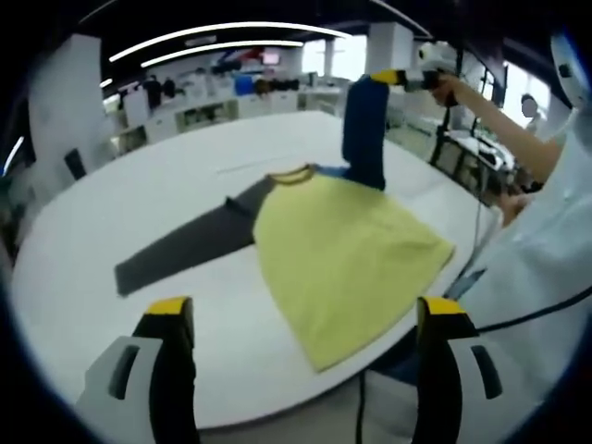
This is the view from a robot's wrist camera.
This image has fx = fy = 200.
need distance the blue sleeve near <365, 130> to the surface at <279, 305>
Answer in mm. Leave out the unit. 364
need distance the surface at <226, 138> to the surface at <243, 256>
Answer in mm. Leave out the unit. 649
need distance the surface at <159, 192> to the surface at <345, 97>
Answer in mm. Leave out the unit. 2214
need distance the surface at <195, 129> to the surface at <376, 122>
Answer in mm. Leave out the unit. 4009
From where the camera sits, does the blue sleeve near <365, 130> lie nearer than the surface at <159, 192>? Yes
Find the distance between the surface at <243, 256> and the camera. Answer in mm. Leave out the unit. 322
